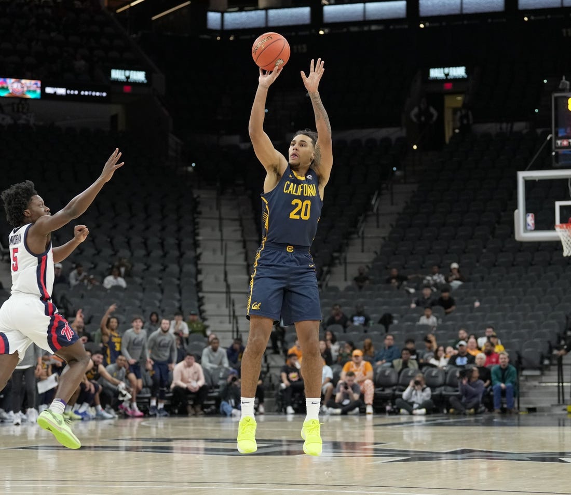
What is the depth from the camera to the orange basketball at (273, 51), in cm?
694.9
